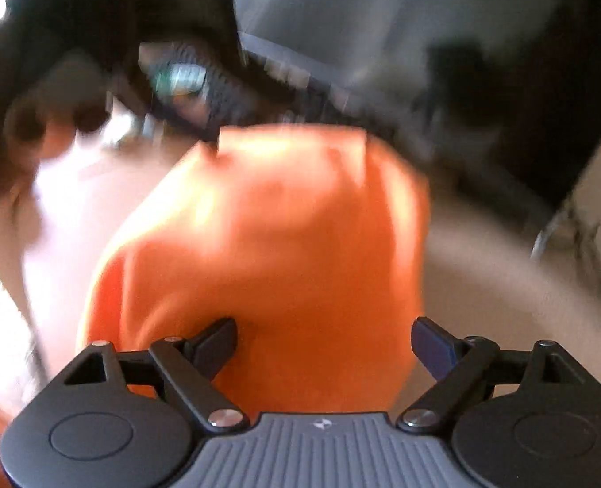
The surface at <481, 24> lies at roughly 19.9 cm from the camera.
The surface at <398, 45> lies at roughly 25.8 cm from the camera.
The surface at <458, 55> lies at roughly 22.3 cm from the camera.
The surface at <544, 65> lies at roughly 17.5 cm from the camera.
The surface at <442, 360> lies at roughly 9.8 cm from the camera.
The surface at <548, 228> lies at roughly 21.1 cm from the camera.
